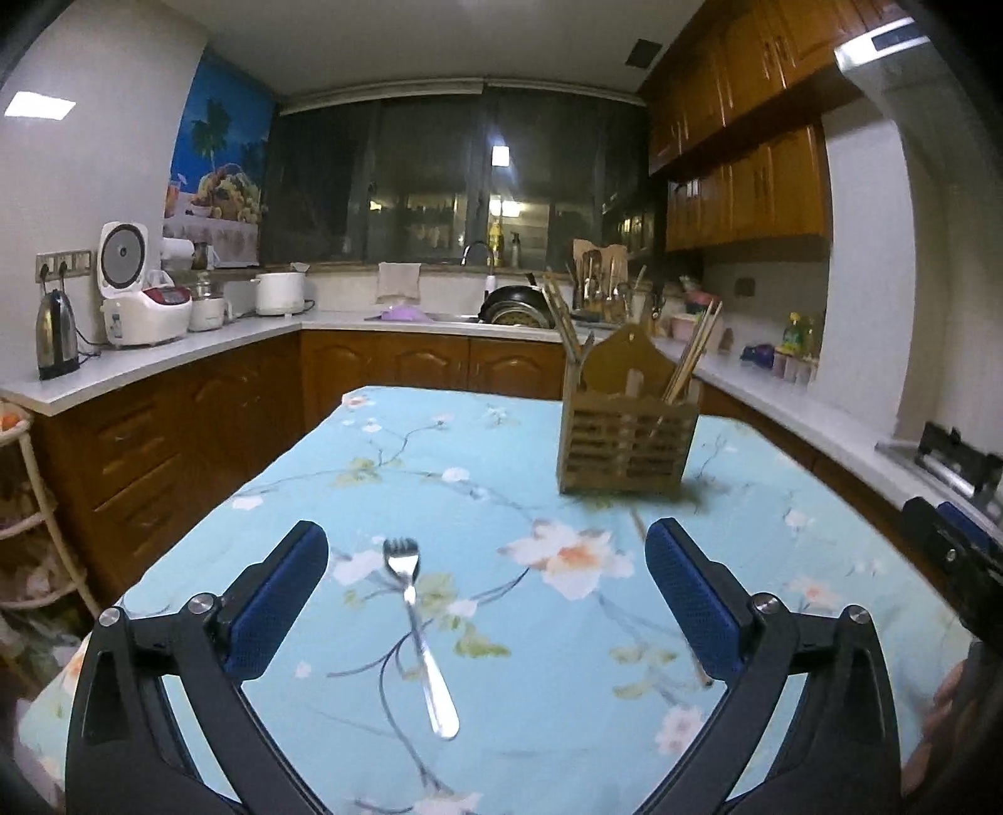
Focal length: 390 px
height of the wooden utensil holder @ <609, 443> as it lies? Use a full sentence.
In this pose, the height of the wooden utensil holder @ <609, 443> is 103 mm.

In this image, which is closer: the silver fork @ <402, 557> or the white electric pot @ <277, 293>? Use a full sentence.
Of the silver fork @ <402, 557> and the white electric pot @ <277, 293>, the lower depth value goes to the silver fork.

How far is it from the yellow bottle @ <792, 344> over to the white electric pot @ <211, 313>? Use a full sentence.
Between the yellow bottle @ <792, 344> and the white electric pot @ <211, 313>, the distance is 2145 mm.

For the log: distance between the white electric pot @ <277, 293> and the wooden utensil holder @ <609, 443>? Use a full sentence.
A straight line from the white electric pot @ <277, 293> to the wooden utensil holder @ <609, 443> would be 1721 mm long.

